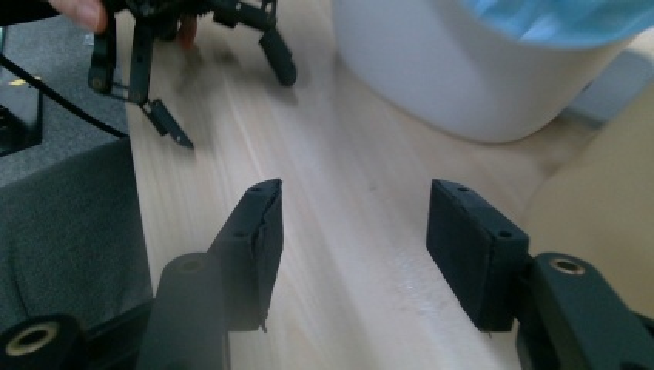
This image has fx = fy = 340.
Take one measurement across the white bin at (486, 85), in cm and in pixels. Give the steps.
Physical size ≈ 15.9 cm
Edge pixels: (337, 39), (574, 96)
Size in the image = √((574 − 337)² + (96 − 39)²) = 244 px
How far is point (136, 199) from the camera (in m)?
0.32
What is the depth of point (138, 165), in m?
0.24
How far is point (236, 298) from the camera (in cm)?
7.3
